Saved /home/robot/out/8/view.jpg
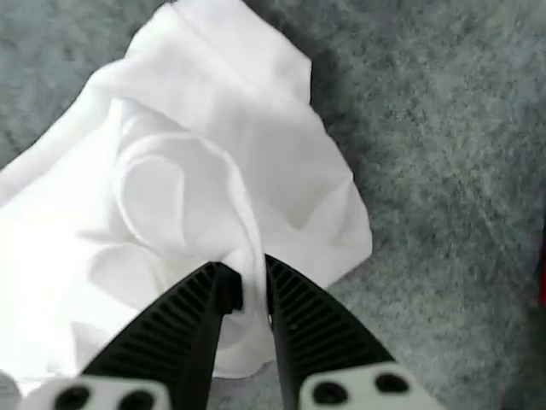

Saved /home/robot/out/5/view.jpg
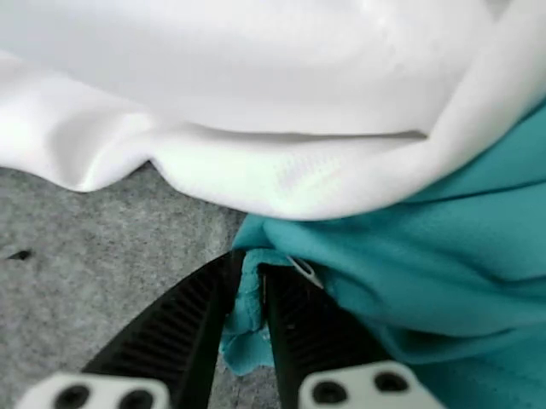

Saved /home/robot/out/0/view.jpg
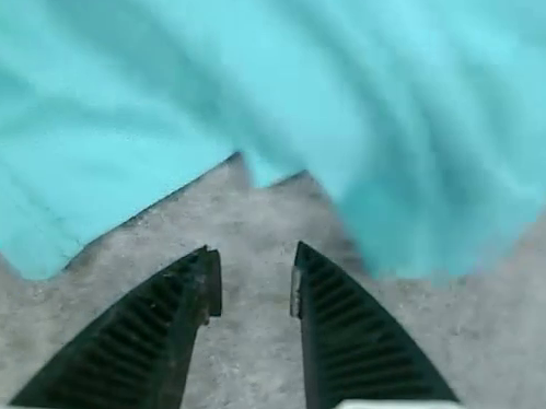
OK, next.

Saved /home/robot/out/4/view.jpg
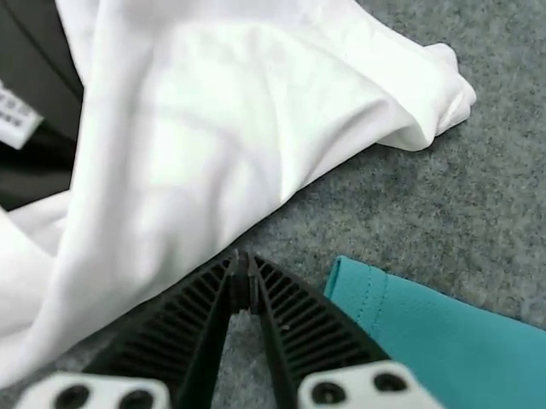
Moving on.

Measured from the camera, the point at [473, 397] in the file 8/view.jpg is 20 centimeters away.
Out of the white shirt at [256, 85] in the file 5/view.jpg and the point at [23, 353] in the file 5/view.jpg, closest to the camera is the white shirt at [256, 85] in the file 5/view.jpg.
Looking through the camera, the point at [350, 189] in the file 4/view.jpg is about 16 centimeters away.
